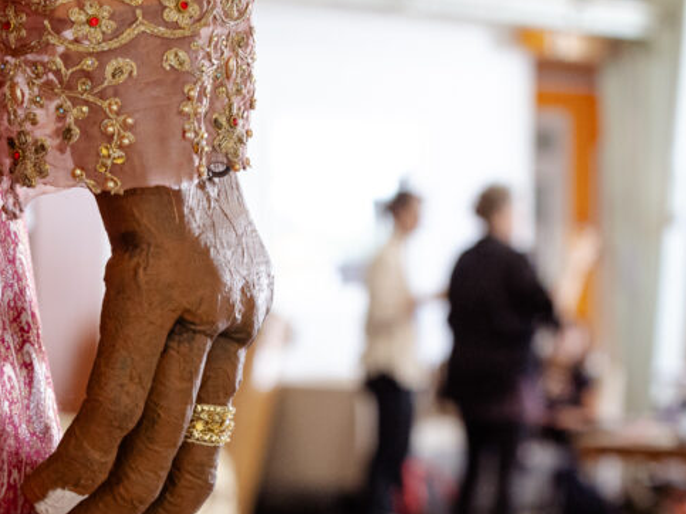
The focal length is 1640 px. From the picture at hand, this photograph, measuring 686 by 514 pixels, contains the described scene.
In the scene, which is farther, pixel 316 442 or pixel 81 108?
pixel 316 442

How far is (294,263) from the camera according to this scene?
10.6 metres

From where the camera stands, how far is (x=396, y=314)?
25.5 feet

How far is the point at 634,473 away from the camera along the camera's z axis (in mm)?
8687

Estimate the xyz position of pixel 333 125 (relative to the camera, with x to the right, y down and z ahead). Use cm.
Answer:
(-7, -85, 1073)

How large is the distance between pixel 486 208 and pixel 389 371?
1503 millimetres

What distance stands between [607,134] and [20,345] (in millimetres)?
11156

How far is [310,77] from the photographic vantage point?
10482 millimetres

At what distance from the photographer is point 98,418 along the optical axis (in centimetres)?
76

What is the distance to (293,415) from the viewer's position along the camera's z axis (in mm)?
8842

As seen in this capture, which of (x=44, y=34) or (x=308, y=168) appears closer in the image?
(x=44, y=34)

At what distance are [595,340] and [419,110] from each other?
14.5ft

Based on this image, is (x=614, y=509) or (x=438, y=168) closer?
(x=614, y=509)

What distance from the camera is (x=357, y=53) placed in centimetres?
1076

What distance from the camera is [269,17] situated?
10220 millimetres

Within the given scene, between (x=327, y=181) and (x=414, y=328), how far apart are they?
9.84 feet

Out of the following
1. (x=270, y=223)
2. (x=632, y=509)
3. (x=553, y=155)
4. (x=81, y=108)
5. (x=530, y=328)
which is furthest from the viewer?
(x=553, y=155)

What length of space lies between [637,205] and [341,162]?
2.22 meters

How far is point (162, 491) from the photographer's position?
0.80m

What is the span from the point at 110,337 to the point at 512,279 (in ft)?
19.3

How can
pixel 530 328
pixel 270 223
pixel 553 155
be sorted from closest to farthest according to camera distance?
pixel 530 328 → pixel 270 223 → pixel 553 155

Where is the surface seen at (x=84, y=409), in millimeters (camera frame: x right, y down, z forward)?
(-121, 71, 764)

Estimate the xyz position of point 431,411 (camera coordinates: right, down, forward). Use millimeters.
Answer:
(577, 1010, 10750)
